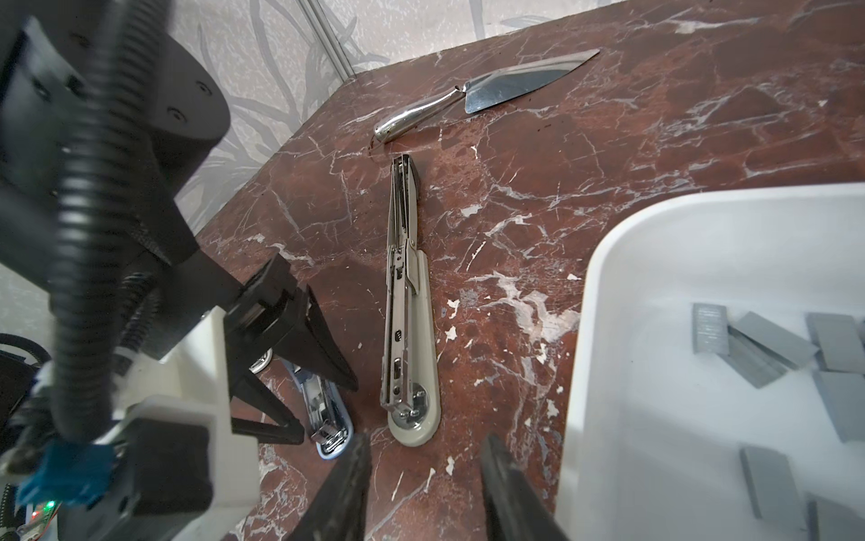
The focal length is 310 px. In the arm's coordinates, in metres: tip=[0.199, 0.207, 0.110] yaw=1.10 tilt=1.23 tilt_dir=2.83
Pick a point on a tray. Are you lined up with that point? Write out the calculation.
Tray: at (609, 262)
Going straight down, the gripper lands at: (498, 494)
Error right in the picture: about 0.083 m
Error up in the picture: about 0.073 m
Picture right, in the arm's axes = (cos(yaw), sin(yaw)) = (cos(1.10), sin(1.10)) = (0.454, 0.891)
Picture up, in the arm's axes = (-sin(yaw), cos(yaw)) = (-0.891, 0.454)
Move = error right * picture right + error up * picture up = 0.083 * (0.454, 0.891) + 0.073 * (-0.891, 0.454) = (-0.027, 0.107) m
Goal = tip + move = (0.199, 0.207) + (-0.027, 0.107) = (0.172, 0.314) m
Length of the move = sqrt((-0.027)^2 + 0.107^2) = 0.110 m
Lined up (within 0.02 m)? 0.110 >= 0.02, so no
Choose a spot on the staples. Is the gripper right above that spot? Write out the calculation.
Staples: at (758, 346)
Going straight down, the gripper lands at: (498, 494)
Error right in the picture: about 0.139 m
Error up in the picture: about 0.047 m
Picture right, in the arm's axes = (cos(yaw), sin(yaw)) = (cos(1.10), sin(1.10)) = (0.454, 0.891)
Picture up, in the arm's axes = (-sin(yaw), cos(yaw)) = (-0.891, 0.454)
Move = error right * picture right + error up * picture up = 0.139 * (0.454, 0.891) + 0.047 * (-0.891, 0.454) = (0.021, 0.145) m
Goal = tip + move = (0.199, 0.207) + (0.021, 0.145) = (0.220, 0.352) m
Length of the move = sqrt(0.021^2 + 0.145^2) = 0.147 m
Lined up (within 0.02 m)? 0.147 >= 0.02, so no
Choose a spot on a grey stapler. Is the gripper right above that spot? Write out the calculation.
Grey stapler: at (411, 327)
Going straight down, the gripper lands at: (498, 494)
Error right in the picture: about -0.042 m
Error up in the picture: about 0.096 m
Picture right, in the arm's axes = (cos(yaw), sin(yaw)) = (cos(1.10), sin(1.10)) = (0.454, 0.891)
Picture up, in the arm's axes = (-sin(yaw), cos(yaw)) = (-0.891, 0.454)
Move = error right * picture right + error up * picture up = -0.042 * (0.454, 0.891) + 0.096 * (-0.891, 0.454) = (-0.105, 0.006) m
Goal = tip + move = (0.199, 0.207) + (-0.105, 0.006) = (0.094, 0.213) m
Length of the move = sqrt((-0.105)^2 + 0.006^2) = 0.105 m
Lined up (within 0.02 m)? 0.105 >= 0.02, so no
